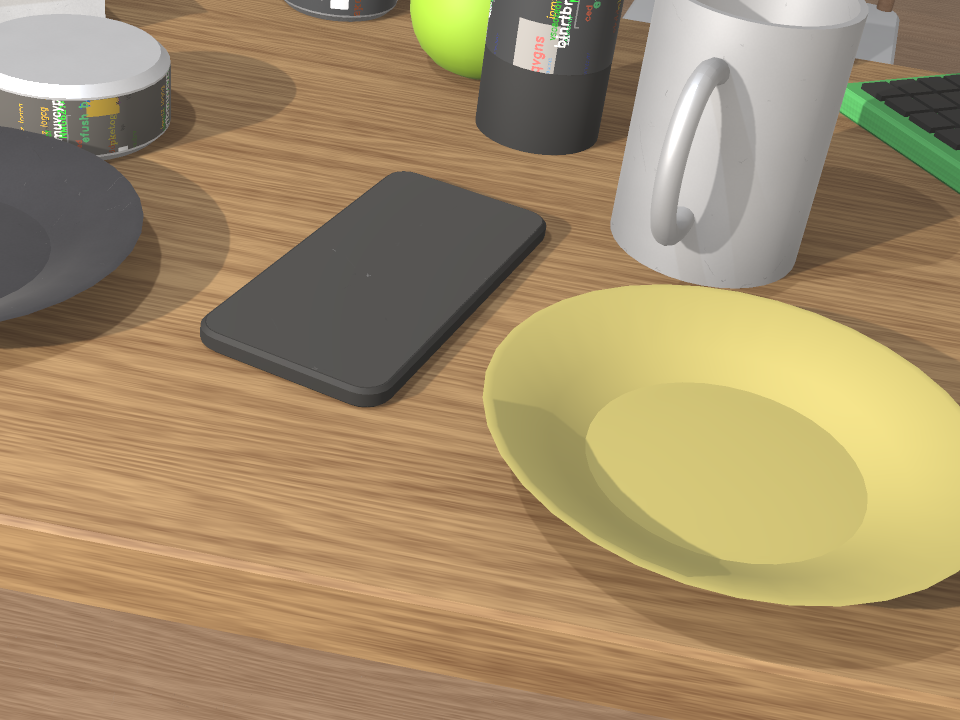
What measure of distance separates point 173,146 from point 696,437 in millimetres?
275

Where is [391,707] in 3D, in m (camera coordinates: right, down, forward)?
(-0.102, 0.400, 1.578)

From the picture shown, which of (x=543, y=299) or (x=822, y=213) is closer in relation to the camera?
(x=543, y=299)

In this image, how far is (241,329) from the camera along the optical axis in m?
0.475

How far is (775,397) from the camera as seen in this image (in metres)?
0.488

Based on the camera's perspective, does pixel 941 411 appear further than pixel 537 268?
No

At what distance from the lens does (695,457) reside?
0.454m

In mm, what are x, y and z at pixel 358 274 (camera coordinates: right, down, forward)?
(-46, -32, 514)

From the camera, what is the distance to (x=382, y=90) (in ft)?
2.217

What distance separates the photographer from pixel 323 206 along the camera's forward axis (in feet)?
1.875

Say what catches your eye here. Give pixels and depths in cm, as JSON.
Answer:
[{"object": "can", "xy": [84, 82], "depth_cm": 56.0}, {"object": "plate", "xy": [732, 443], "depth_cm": 46.3}]

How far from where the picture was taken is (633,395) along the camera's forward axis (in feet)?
1.571

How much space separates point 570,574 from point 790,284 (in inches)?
8.35

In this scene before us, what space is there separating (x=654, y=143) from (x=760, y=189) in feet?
0.148

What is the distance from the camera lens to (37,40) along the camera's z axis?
588 mm

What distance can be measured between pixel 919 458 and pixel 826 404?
4.1 cm

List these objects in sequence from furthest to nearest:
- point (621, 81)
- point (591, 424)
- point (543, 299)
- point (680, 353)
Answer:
point (621, 81) > point (543, 299) > point (680, 353) > point (591, 424)

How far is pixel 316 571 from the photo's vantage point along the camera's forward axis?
1.291 ft
